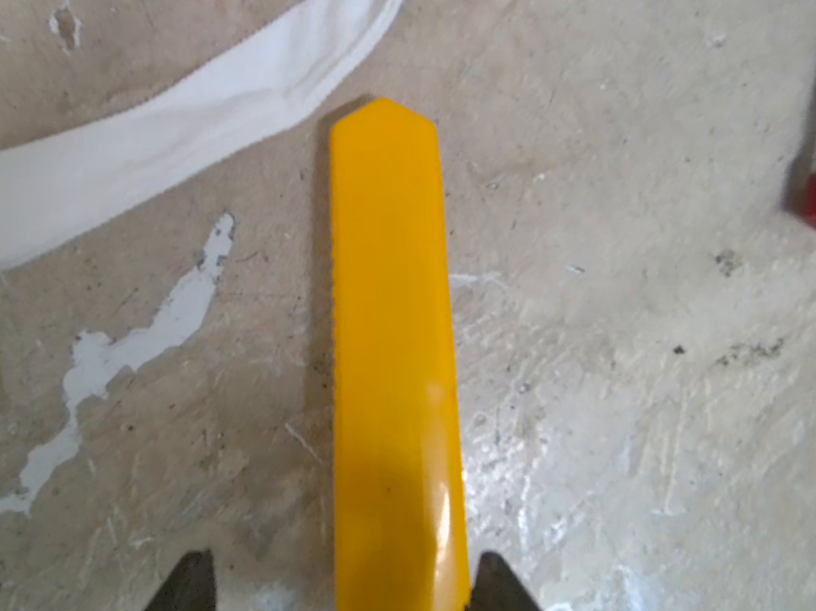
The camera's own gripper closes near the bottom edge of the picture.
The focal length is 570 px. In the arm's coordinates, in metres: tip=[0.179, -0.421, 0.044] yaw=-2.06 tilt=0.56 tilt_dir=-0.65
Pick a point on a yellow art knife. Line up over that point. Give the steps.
Yellow art knife: at (393, 429)
Spot straight below the gripper: (342, 562)
Offset right in the picture ≈ 0.011 m
Offset up in the picture ≈ 0.023 m
Picture right, in the arm's axes = (cos(yaw), sin(yaw)) = (cos(-2.06), sin(-2.06)) = (-0.470, -0.883)
Picture up, in the arm's axes = (-sin(yaw), cos(yaw)) = (0.883, -0.470)
Move = offset right × picture right + offset up × picture up = 0.011 × (-0.470, -0.883) + 0.023 × (0.883, -0.470) = (0.015, -0.021) m
New position = tip + move = (0.179, -0.421) + (0.015, -0.021) = (0.194, -0.442) m
Length of the move = √(0.015² + (-0.021)²) = 0.026 m
Lined up before the move (within 0.02 m)? 0.026 ≥ 0.02, so no
